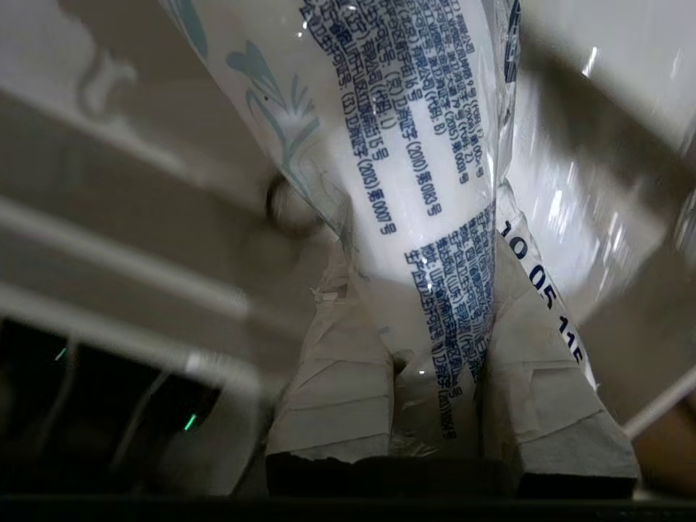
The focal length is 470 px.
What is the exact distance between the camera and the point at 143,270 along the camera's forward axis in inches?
14.41

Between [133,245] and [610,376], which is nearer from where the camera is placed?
[133,245]

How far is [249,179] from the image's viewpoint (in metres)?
0.467

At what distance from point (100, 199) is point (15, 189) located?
55mm

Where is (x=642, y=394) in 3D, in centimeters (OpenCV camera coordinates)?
(33.4, 15.2, 50.3)

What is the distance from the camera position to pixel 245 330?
370mm

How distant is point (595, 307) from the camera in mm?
521

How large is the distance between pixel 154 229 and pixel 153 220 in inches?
0.43

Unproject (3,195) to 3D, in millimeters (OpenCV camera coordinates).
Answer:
(-244, -47, 352)

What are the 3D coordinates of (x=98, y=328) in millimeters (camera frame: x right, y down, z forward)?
(-158, 43, 311)

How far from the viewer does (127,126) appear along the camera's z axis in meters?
0.435

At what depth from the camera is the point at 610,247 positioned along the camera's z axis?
0.486 m

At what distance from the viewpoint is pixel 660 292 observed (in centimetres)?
51.7

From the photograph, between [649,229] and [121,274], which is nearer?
[121,274]

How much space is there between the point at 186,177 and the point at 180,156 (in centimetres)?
2.0

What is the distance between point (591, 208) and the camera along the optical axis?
0.453 metres

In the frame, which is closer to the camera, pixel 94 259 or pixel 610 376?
pixel 94 259

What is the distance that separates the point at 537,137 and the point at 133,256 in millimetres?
349

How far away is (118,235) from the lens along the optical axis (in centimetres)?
37.8

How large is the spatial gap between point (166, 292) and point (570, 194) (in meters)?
0.370
